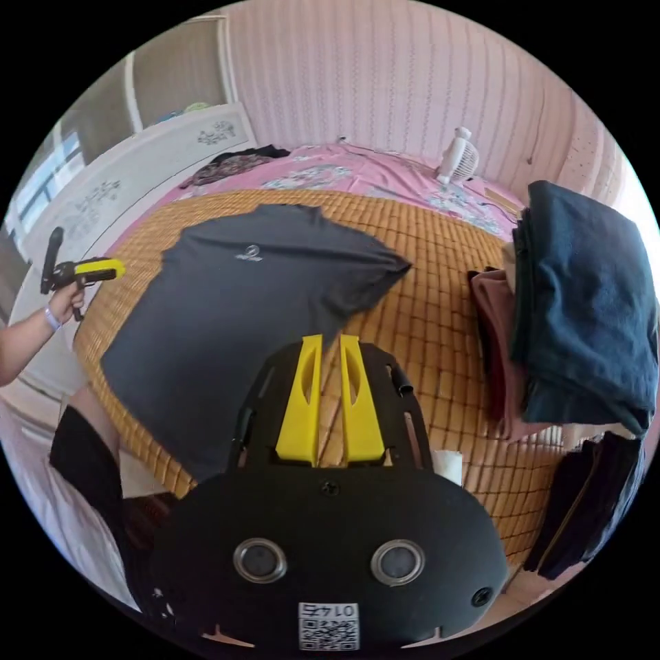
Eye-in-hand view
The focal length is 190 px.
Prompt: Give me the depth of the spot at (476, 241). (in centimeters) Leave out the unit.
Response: 37.8

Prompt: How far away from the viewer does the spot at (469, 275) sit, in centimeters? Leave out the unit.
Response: 31.1

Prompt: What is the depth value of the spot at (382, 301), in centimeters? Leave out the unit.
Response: 28.4

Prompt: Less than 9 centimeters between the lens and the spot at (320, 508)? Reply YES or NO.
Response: YES

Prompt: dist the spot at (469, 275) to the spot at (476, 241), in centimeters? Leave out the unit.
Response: 17.5

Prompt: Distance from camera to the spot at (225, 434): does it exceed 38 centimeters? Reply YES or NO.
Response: NO

